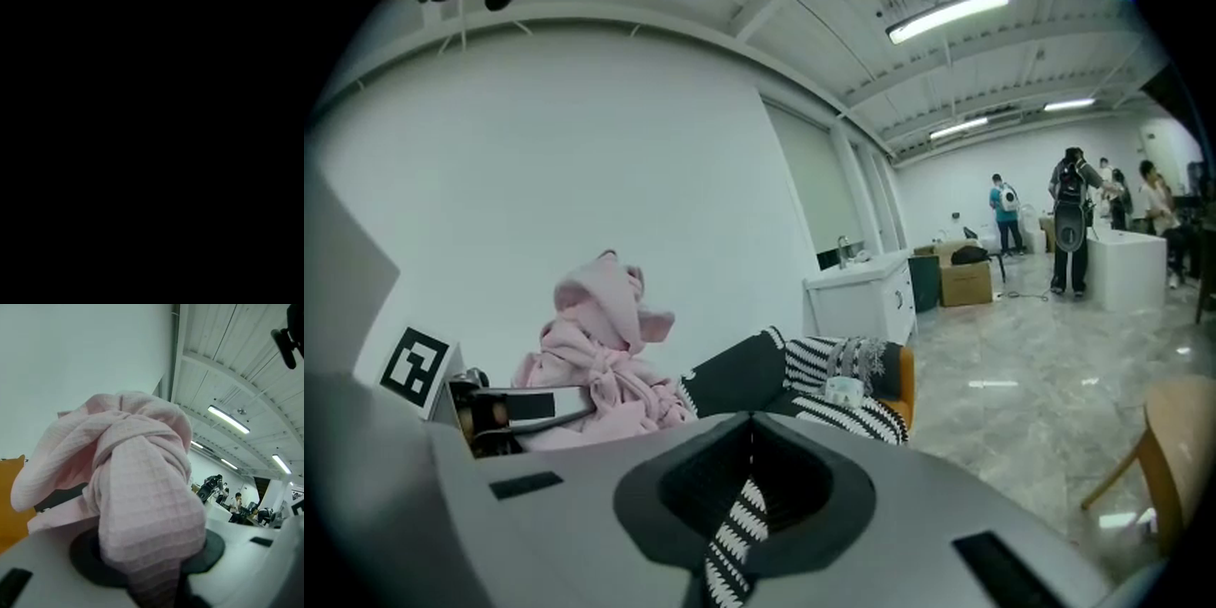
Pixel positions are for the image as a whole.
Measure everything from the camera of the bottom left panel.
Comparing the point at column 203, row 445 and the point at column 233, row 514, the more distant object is the point at column 203, row 445.
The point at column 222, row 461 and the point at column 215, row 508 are 9.3 ft apart.
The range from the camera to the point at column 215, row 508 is 6.8 ft.
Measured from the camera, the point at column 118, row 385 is 2.4 ft away.
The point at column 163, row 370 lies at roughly 4.3 ft from the camera.
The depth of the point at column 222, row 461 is 13.6 ft.
